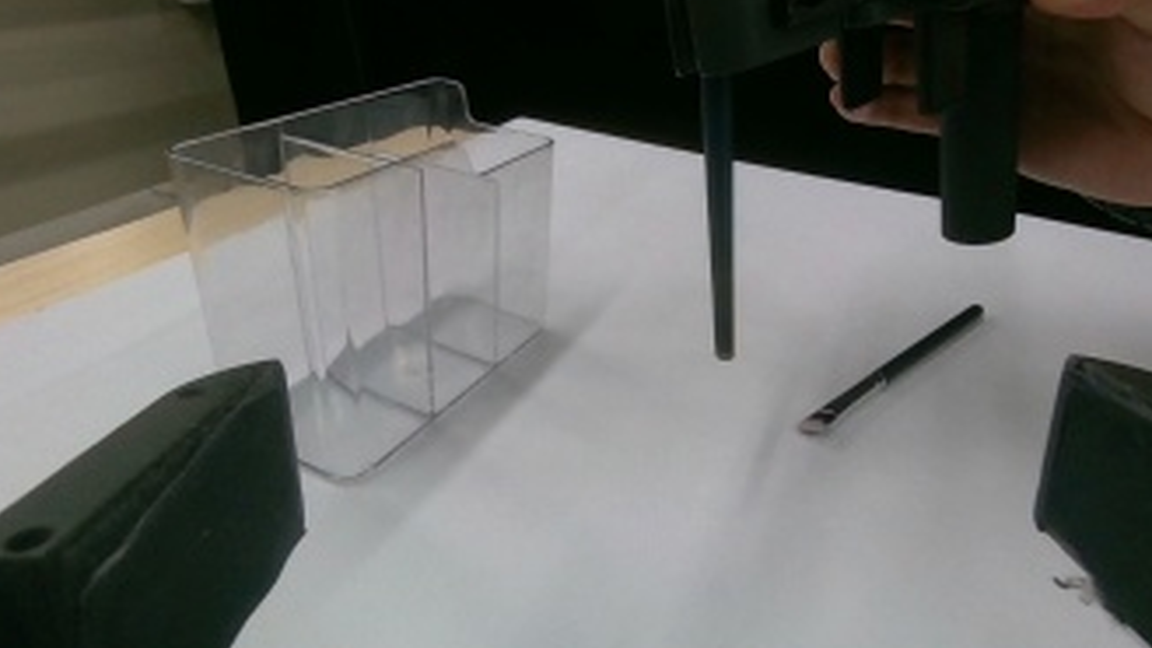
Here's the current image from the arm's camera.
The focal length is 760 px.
From the viewpoint of this photo, the organizer is 0.211 m away.
The organizer has a width of 0.129 m.
